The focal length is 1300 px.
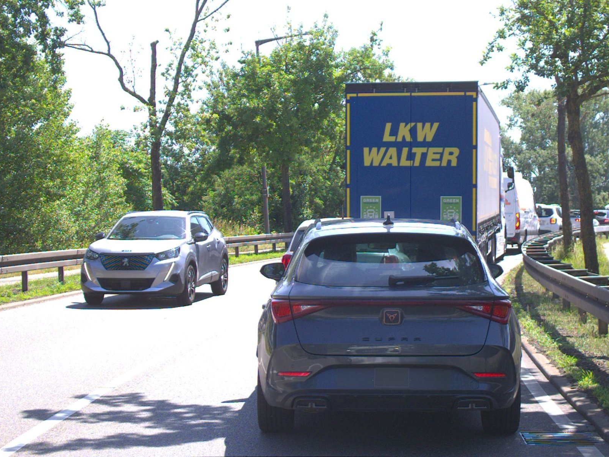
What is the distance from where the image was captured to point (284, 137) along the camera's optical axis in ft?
150

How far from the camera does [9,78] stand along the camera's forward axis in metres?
23.4

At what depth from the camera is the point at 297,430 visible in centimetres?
852

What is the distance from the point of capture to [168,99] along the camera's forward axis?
116ft

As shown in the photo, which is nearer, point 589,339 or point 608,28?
point 589,339

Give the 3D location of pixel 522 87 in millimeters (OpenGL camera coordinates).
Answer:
(3679, 2370, -22063)

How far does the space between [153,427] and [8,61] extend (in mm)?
15029

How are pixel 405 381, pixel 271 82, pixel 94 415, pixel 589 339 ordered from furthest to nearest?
pixel 271 82 → pixel 589 339 → pixel 94 415 → pixel 405 381

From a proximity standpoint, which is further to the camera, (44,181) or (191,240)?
(44,181)

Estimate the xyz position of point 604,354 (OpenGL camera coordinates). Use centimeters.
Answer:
(286, -120, -1247)

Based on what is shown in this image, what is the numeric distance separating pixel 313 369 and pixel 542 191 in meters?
40.8

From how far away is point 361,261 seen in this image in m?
7.98

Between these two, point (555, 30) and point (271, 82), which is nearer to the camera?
point (555, 30)

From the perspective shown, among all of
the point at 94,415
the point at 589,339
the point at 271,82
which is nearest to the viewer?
the point at 94,415

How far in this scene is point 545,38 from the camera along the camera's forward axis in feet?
69.8

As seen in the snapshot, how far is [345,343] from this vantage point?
25.5ft

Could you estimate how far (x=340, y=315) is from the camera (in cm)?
778

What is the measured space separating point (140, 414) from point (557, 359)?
478 cm

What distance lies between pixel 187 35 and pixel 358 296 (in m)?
28.0

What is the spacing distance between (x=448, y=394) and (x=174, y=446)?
1.93m

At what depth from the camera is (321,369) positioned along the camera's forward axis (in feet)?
25.2

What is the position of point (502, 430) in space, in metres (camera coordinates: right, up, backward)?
(1.27, -1.29, -8.39)

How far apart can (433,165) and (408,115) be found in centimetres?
109
